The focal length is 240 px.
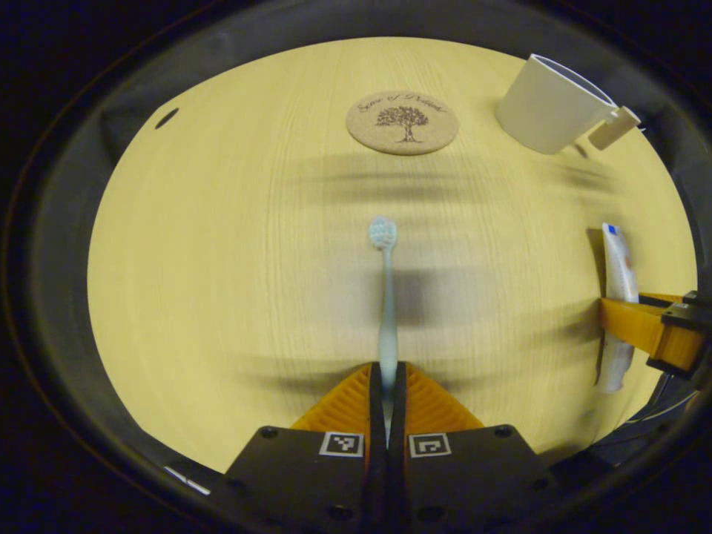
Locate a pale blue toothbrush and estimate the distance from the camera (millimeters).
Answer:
(389, 337), 132 millimeters

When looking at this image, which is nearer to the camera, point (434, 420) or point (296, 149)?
point (434, 420)

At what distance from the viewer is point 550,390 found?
12.0 centimetres

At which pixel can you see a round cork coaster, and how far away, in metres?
[402, 122], 0.161 metres

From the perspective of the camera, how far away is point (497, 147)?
153 millimetres

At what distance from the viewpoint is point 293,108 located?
179 mm

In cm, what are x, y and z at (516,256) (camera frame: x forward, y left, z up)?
(13.8, -11.1, 0.9)

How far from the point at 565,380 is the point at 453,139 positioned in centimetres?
25.3

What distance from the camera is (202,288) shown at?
0.16 metres

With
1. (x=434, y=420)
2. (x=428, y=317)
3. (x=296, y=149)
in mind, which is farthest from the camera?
(x=296, y=149)

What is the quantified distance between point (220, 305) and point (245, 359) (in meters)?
0.05

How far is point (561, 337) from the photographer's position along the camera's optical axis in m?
0.12

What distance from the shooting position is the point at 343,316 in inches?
5.76

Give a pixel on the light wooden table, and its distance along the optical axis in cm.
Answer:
(233, 245), 16.3 cm

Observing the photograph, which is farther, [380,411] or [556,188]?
[556,188]

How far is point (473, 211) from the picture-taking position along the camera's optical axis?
14.7 cm

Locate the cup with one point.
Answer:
(550, 104)

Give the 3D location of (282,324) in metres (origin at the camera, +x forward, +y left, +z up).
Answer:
(0.150, 0.050, -0.043)

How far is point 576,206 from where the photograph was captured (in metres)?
0.14

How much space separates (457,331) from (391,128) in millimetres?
181

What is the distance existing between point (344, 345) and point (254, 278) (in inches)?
3.16
